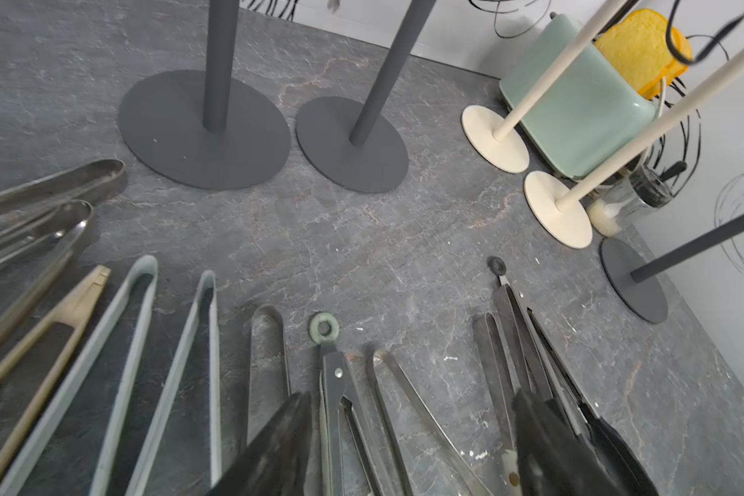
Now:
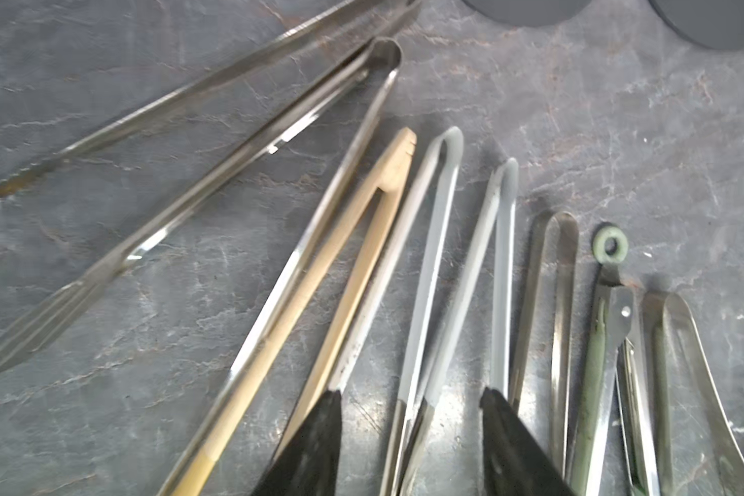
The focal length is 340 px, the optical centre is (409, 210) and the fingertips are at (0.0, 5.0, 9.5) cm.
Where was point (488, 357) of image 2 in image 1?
[203, 470]
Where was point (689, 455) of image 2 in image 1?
out of view
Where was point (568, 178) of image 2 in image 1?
[278, 285]
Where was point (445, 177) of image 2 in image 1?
[145, 301]
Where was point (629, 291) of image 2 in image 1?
[339, 356]
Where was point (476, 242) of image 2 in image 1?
[177, 352]
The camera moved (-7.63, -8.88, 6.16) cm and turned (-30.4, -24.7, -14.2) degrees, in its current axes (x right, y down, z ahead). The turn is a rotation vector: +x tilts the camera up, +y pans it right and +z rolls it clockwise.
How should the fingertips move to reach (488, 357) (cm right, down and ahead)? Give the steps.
Same point in image 1: (203, 470)
Lens distortion: small
Without the rotation = (203, 470) rotated by (30.4, 24.7, 14.2) degrees = (368, 210)
Disparity in y = 210 - 357 = -147 px
Pixels from centre = 210 - 210 = 0 px
Depth = (focal length * move down - pixels from centre * move ahead) / disparity = (340 * (-8.88) - 0 * 6.16) / (-147) = (-3019.2 - 0) / (-147) = -3019.2 / (-147) = 20.5 cm
Right of the camera: about 4.8 cm
Down from the camera: about 8.3 cm
Offset = (right, down, depth) - fingertips = (4.8, 8.3, 20.5) - (0.0, 5.0, 9.5) = (4.8, 3.3, 11.0) cm
If I closed now, would that point be between the fingertips? no
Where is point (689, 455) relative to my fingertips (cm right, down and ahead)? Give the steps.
Same point in image 1: out of view, so can't triangulate
Depth: about 23.5 cm
Right of the camera: about 19.4 cm
Down from the camera: about 15.9 cm
Offset = (right, down, depth) - fingertips = (19.4, 15.9, 23.5) - (0.0, 5.0, 9.5) = (19.4, 10.9, 14.0) cm
If I closed now, would that point be between the fingertips? no
